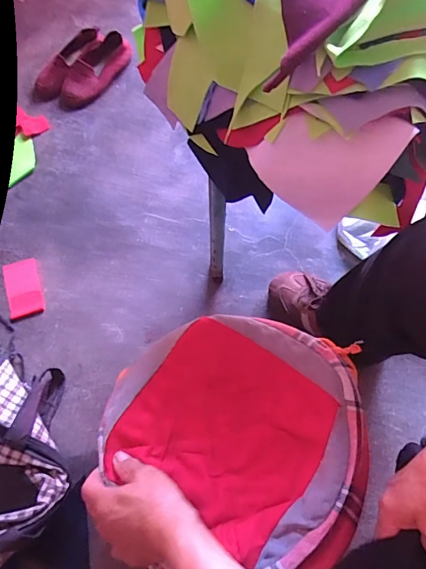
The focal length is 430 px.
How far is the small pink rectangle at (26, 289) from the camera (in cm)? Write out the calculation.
Endpoints: (17, 261), (29, 316)
True span ≈ 11.1 cm
Span in the image = √((29 - 17)² + (316 - 261)²) = 56 px
Depth = focal length × true span / span in the image = 430 × 11.1 / 56 = 85.2 cm
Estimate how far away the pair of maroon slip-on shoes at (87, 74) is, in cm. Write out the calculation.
Endpoints: (45, 101), (116, 30)
True span ≈ 24.4 cm
Span in the image = √((116 - 45)² + (101 - 30)²) = 100 px
Depth = focal length × true span / span in the image = 430 × 24.4 / 100 = 104.9 cm
